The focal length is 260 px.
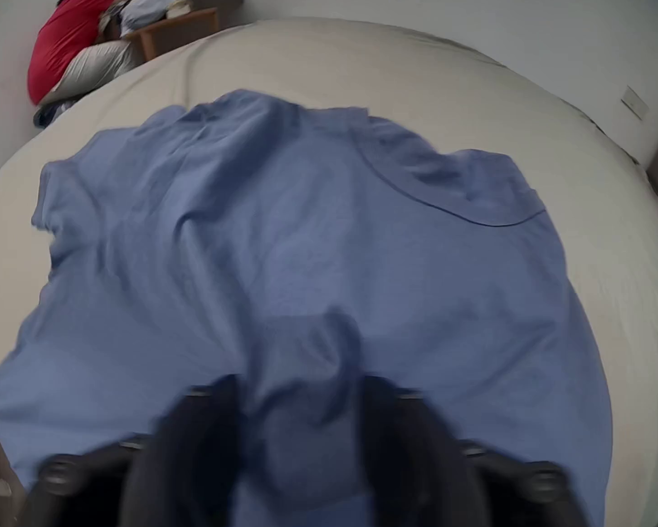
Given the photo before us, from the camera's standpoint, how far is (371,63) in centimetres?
36.1

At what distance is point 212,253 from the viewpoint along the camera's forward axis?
13.5 cm

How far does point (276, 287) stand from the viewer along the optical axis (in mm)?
130

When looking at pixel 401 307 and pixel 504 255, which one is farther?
pixel 504 255

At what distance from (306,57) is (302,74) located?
11.3 centimetres

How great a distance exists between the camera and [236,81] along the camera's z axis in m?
0.283

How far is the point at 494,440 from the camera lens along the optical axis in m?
0.089

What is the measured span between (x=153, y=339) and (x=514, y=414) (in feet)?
0.630

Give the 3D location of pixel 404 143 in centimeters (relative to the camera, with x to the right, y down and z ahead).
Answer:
(6.4, -9.8, 19.3)

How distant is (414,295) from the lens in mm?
132

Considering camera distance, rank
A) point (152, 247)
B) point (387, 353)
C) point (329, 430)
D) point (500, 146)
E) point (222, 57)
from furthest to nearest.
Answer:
1. point (222, 57)
2. point (500, 146)
3. point (152, 247)
4. point (387, 353)
5. point (329, 430)

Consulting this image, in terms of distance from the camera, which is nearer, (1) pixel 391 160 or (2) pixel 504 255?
(2) pixel 504 255

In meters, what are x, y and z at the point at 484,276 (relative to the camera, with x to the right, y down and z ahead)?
(0.097, 0.008, 0.142)

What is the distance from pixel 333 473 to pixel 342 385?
0.038 m

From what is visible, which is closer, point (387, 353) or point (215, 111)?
point (387, 353)

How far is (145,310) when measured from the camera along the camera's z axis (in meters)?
0.118

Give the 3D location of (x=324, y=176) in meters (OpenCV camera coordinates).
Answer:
(-0.003, -0.061, 0.176)

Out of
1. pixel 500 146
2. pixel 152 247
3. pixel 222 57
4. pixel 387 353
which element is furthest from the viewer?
pixel 222 57

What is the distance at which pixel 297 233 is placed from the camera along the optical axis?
0.148m

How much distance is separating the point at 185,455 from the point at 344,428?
0.063m

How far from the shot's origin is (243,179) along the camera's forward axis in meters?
0.166

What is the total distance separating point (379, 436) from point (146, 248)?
163 mm

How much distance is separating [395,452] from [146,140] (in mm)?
274
